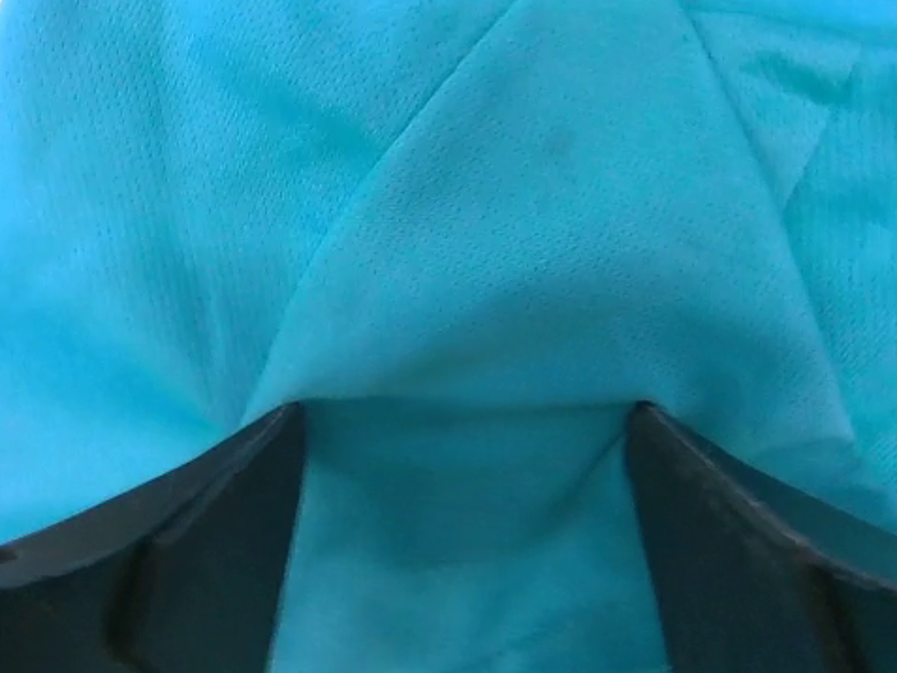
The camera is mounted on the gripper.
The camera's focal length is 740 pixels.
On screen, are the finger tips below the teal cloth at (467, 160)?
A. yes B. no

A

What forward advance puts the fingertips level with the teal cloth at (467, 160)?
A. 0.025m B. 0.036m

A

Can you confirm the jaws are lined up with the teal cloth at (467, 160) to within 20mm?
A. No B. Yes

A

